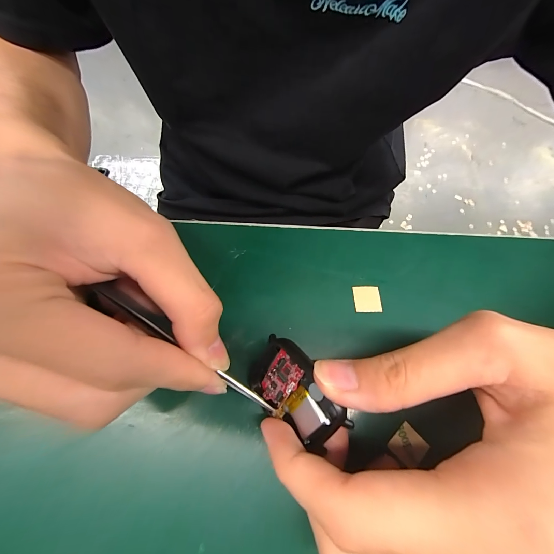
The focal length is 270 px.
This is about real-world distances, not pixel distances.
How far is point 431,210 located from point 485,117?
0.608 metres

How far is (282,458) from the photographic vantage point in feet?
0.339

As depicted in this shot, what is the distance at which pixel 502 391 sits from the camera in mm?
94

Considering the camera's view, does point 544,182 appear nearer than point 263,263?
No

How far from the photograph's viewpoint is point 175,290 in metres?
0.107

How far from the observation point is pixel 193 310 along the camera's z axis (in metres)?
0.108

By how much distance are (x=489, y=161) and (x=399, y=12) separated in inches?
54.58

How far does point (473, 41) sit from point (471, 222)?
1.123 meters

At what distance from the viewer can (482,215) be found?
3.658 feet

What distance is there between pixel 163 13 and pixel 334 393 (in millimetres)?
304

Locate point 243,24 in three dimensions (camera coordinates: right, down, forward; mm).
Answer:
(-28, -207, 225)

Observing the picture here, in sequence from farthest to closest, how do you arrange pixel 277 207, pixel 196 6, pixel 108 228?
pixel 277 207, pixel 196 6, pixel 108 228

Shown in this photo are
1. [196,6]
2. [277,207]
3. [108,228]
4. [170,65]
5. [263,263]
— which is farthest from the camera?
[277,207]

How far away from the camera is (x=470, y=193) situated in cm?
115.2

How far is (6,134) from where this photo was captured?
0.146 meters

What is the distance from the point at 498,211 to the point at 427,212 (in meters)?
0.286

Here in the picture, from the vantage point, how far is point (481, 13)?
17.0cm

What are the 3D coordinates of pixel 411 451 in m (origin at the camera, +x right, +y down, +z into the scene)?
(0.064, 0.083, 0.129)

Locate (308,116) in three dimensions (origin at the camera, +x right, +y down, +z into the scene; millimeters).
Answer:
(32, -160, 273)

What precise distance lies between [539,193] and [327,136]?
1440 millimetres

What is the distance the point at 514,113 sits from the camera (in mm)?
1315

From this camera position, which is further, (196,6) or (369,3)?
(196,6)

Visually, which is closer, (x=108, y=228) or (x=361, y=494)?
(x=361, y=494)
